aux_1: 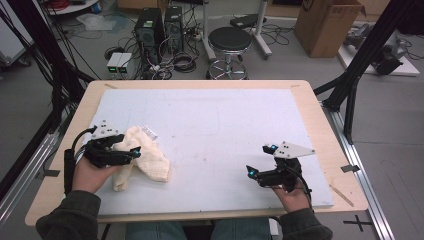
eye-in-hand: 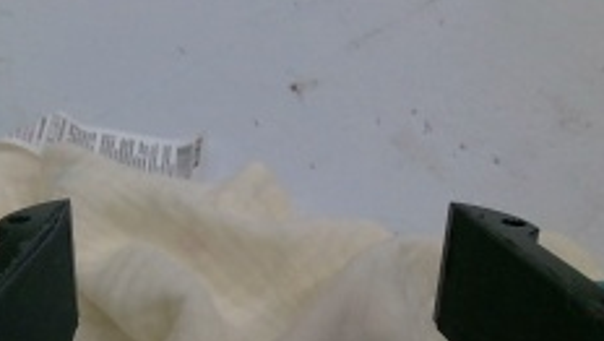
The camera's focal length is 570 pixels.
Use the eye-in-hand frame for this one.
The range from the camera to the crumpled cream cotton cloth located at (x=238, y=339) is 159 millimetres.
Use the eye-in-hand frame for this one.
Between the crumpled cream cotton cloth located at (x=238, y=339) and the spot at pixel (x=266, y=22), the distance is 173 millimetres.
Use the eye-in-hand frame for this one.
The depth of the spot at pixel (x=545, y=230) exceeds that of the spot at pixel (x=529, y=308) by 144 millimetres.
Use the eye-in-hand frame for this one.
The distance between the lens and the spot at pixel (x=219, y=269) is 181 millimetres.
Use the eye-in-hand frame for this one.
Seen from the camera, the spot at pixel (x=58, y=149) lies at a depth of 180 millimetres.
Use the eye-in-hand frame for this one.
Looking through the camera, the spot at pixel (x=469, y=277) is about 97 millimetres away.
